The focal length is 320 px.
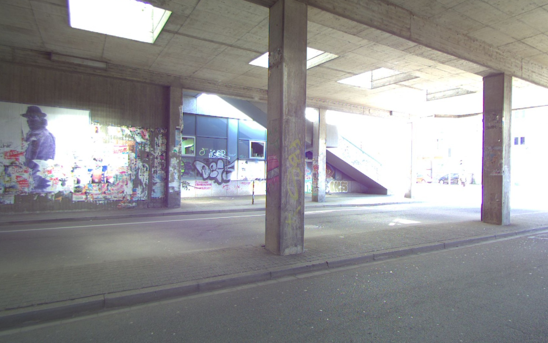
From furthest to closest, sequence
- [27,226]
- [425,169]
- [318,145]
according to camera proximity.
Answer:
[425,169] > [318,145] > [27,226]

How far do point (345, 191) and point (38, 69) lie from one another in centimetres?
1611

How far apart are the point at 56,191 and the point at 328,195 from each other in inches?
489

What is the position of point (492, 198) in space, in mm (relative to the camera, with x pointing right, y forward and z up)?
(6114, 8959, -727)

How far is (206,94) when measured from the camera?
16715mm

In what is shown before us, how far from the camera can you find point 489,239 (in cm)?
699

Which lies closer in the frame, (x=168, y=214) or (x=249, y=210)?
(x=168, y=214)

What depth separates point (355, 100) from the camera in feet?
54.5

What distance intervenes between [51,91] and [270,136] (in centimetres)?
903

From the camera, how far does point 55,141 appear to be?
10.7 m

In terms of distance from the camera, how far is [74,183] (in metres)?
11.0

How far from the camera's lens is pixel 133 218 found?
9752mm

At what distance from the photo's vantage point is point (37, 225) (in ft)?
27.4

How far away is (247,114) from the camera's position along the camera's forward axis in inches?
639

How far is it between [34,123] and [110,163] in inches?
97.0

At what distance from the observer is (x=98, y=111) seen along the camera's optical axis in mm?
11286

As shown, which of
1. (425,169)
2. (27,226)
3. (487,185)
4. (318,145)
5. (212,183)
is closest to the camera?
(27,226)

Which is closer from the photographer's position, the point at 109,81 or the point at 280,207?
the point at 280,207

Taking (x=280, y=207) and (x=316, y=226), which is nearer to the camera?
(x=280, y=207)

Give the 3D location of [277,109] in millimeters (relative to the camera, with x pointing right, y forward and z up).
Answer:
(62, 5227, 960)

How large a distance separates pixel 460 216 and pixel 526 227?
7.33 feet

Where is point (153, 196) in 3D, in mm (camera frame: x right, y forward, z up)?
(-4512, 12219, -898)

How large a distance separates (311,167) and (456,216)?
7262 mm
